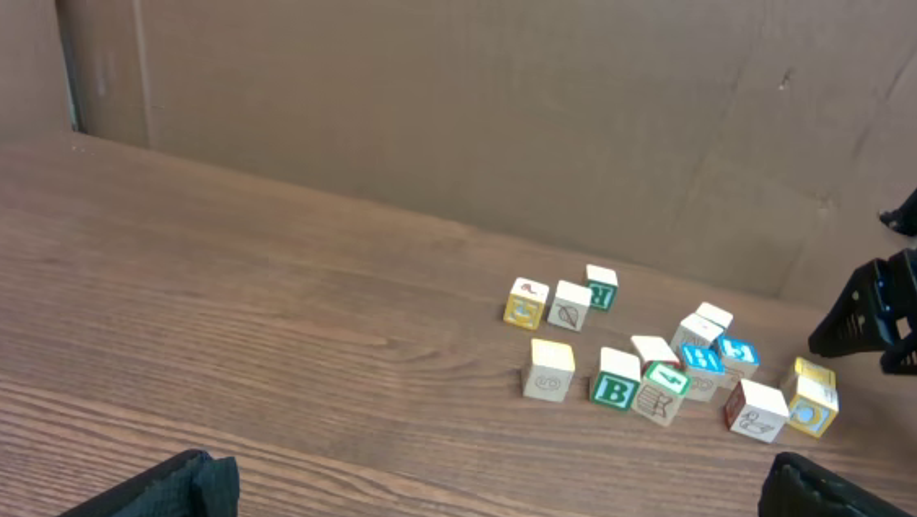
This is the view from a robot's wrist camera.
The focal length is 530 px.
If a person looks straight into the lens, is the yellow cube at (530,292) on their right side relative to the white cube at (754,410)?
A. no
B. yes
B. yes
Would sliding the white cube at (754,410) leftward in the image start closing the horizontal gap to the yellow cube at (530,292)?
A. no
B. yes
B. yes
